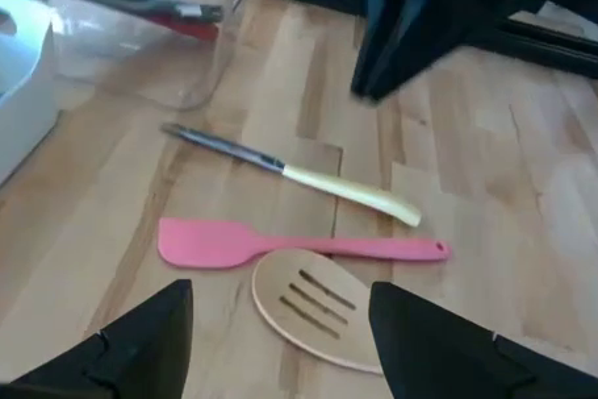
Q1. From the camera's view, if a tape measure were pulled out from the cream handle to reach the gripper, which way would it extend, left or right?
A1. left

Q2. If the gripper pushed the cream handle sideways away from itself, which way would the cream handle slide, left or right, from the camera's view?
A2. right

